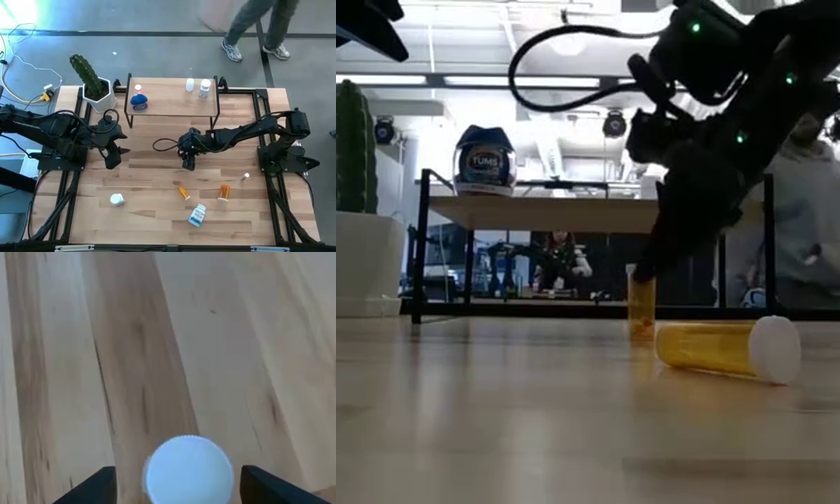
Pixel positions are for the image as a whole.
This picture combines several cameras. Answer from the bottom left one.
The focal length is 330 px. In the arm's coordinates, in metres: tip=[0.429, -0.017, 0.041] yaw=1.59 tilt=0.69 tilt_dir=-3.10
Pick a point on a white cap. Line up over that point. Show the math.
White cap: pixel (189, 480)
Going straight down, the gripper lands at: (184, 479)
Offset right in the picture ≈ 0.000 m
Offset up in the picture ≈ -0.002 m
Picture right, in the arm's axes = (cos(yaw), sin(yaw)) = (cos(1.59), sin(1.59)) = (-0.019, 1.000)
Picture up, in the arm's axes = (-sin(yaw), cos(yaw)) = (-1.000, -0.019)
Move = offset right × picture right + offset up × picture up = 0.000 × (-0.019, 1.000) + (-0.002) × (-1.000, -0.019) = (0.002, 0.000) m
Goal = tip + move = (0.429, -0.017) + (0.002, 0.000) = (0.431, -0.017) m
Length of the move = √(0.002² + 0.000²) = 0.002 m
Already lined up (within 0.02 m)? 0.002 < 0.02, so yes
